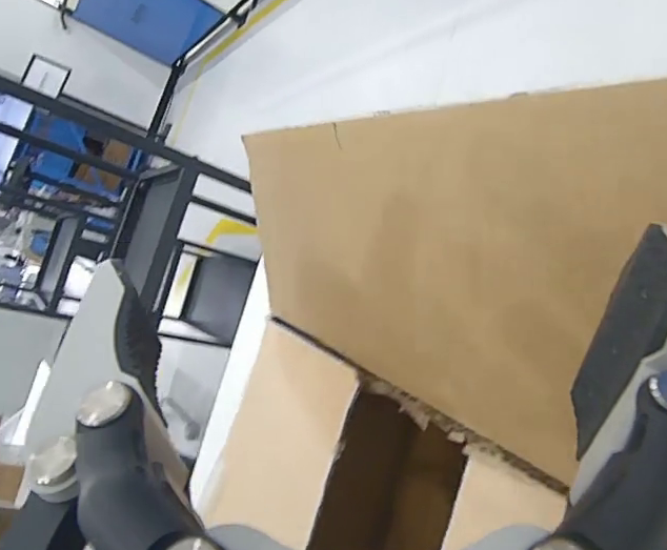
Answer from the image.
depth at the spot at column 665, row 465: 2.5 inches
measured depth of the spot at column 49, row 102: 30.3 inches
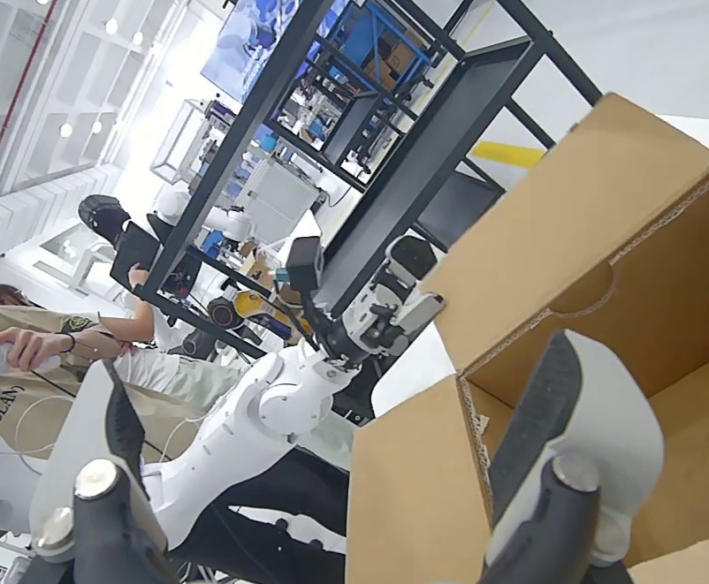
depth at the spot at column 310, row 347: 20.0 inches
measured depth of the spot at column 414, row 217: 31.9 inches
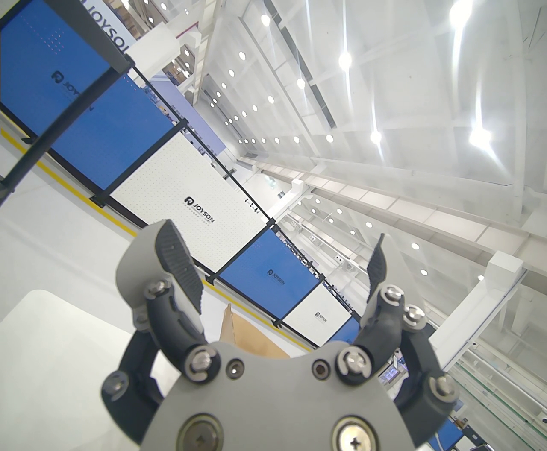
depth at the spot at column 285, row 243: 118.6 inches
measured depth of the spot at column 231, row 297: 115.0 inches
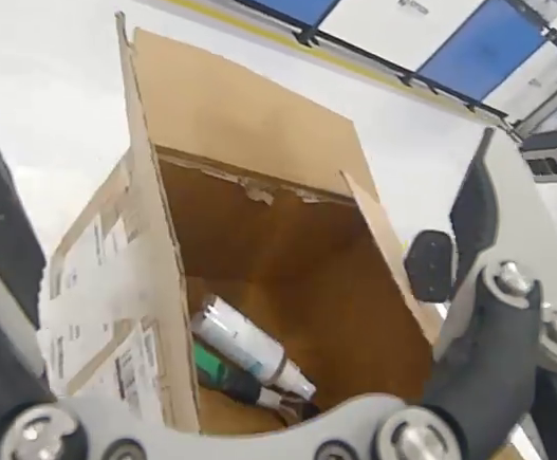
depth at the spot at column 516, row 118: 256.0 inches
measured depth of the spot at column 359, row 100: 138.9 inches
